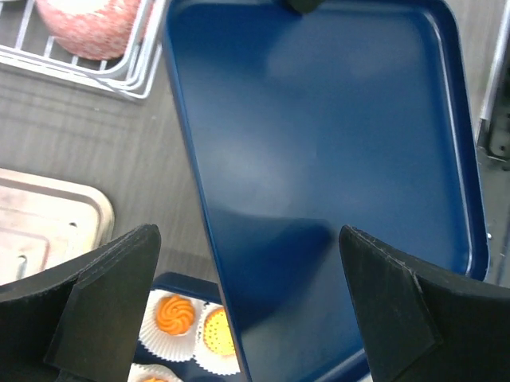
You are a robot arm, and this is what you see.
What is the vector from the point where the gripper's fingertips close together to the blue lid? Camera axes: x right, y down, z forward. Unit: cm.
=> [3.8, -5.5, 0.7]
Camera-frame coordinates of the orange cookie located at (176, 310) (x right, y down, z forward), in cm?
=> [-8.2, 12.2, 32.2]
